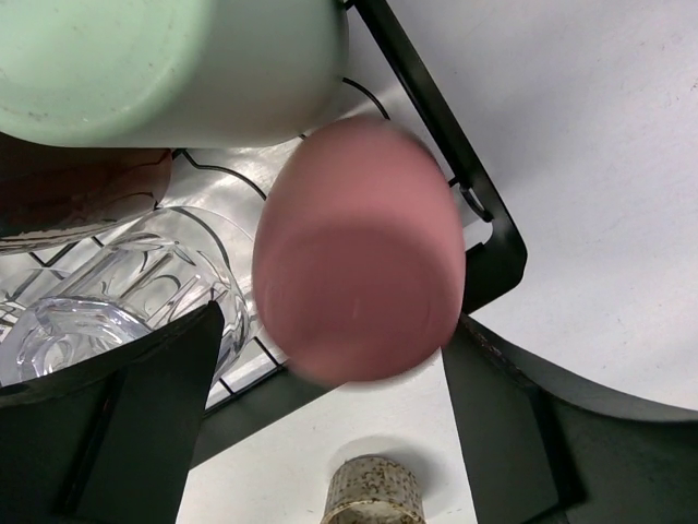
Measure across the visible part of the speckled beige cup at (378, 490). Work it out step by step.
Actual span ≈ 6.1 cm
Edges: (328, 490), (419, 490)
Span in the image = 419 - 328 = 91 px
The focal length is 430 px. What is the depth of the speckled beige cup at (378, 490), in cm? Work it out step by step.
Depth = focal length × actual span / span in the image = 430 × 6.1 / 91 = 28.8 cm
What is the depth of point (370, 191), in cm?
10.0
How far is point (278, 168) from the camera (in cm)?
21.2
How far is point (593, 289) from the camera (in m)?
0.24
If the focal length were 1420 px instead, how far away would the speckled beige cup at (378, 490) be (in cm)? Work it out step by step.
Depth = focal length × actual span / span in the image = 1420 × 6.1 / 91 = 95.2 cm
